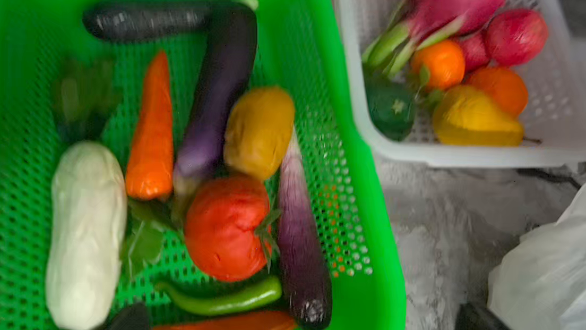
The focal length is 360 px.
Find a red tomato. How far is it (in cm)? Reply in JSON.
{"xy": [227, 228], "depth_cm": 26.0}
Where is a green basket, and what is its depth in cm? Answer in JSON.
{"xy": [379, 292], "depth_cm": 26.2}
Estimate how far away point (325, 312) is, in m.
0.28
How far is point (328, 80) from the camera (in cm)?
30.7
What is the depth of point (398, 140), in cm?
35.0
